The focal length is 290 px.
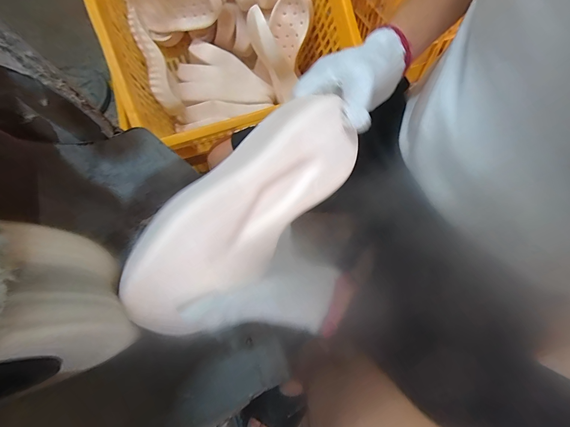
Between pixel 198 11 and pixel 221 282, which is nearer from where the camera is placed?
pixel 221 282

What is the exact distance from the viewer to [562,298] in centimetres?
22.0

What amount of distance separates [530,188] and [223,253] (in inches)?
10.15

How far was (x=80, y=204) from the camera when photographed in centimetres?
49.6

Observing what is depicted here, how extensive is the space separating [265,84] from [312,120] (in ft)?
2.02

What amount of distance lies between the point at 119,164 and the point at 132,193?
0.09m

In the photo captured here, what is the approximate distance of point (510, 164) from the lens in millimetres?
249

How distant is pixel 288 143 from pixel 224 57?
68.1cm

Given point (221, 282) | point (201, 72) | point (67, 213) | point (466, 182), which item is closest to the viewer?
point (221, 282)

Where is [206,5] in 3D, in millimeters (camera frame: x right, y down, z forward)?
(-191, -504, 709)

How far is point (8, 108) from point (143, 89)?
346 millimetres

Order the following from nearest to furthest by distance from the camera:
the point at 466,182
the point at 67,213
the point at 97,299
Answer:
the point at 97,299 → the point at 466,182 → the point at 67,213

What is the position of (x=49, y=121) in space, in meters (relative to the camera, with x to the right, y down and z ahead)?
(-0.309, -0.121, 0.384)

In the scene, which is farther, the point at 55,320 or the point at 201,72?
the point at 201,72

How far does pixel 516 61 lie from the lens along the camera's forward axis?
0.759 feet

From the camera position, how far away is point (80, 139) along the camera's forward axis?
416 millimetres

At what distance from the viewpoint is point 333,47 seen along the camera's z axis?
670 mm

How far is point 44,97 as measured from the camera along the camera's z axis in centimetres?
35.2

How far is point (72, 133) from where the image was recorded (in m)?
0.41

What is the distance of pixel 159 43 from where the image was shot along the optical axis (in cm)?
87.2

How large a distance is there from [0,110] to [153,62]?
45.6 cm

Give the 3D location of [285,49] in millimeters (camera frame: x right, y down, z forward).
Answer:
(0, -432, 769)

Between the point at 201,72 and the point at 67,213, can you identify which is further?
the point at 201,72
